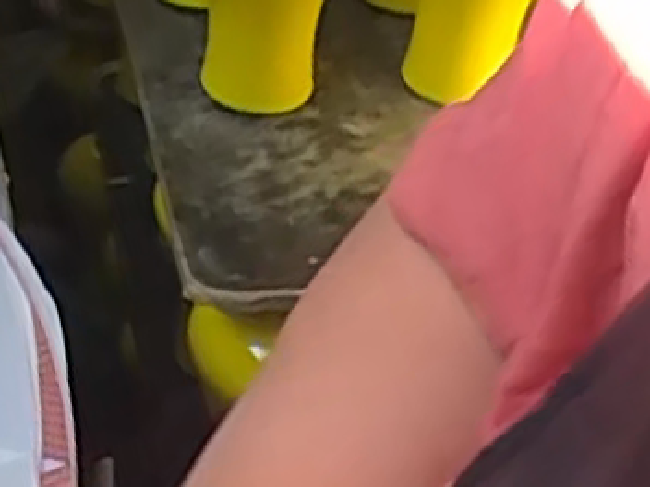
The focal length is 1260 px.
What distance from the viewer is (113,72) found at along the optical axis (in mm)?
1255

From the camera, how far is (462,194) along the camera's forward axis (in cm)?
36.2

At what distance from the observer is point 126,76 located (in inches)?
49.26

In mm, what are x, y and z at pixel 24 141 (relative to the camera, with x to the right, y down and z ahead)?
(-290, -99, 1203)

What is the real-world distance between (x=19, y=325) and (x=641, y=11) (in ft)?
1.052

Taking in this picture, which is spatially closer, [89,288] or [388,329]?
[388,329]

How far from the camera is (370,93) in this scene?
2.670 feet

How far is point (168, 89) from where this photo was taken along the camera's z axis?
797 mm

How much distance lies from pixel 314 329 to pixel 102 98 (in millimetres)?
920

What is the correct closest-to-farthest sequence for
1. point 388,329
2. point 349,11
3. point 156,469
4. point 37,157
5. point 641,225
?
point 641,225 → point 388,329 → point 349,11 → point 156,469 → point 37,157

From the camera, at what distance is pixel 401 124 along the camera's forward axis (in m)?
0.789

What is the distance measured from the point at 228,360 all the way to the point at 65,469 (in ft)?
0.940

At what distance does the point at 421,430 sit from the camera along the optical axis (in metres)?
0.327

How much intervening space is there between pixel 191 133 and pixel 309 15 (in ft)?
0.331

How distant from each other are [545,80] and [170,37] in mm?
550

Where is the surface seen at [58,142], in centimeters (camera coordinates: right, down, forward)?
(-26.2, -9.9, 122.2)

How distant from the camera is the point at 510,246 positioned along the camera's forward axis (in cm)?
33.6

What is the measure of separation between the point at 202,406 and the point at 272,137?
412 mm

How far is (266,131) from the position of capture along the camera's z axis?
2.482 feet

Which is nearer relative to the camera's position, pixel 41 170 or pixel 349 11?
pixel 349 11

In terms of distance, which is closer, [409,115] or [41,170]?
[409,115]

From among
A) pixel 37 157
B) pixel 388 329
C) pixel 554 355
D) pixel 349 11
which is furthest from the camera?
pixel 37 157

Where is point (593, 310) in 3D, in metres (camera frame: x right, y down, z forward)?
(0.062, 0.015, 0.297)
